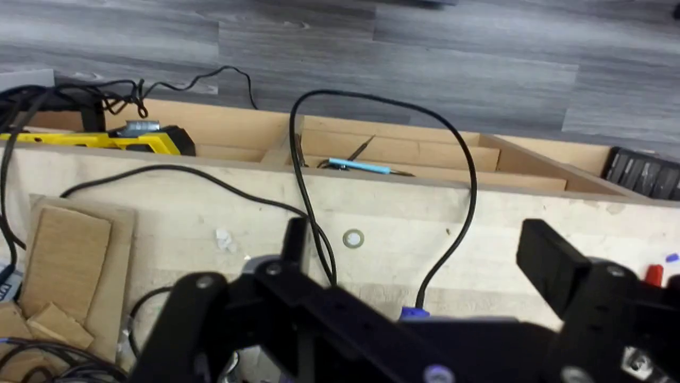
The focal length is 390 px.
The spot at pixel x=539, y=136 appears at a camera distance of 1.53 metres.
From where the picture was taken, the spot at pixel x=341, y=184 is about 0.46 metres away.
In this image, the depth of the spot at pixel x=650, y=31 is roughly 1.44 metres.
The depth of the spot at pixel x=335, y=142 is 1.16 metres.
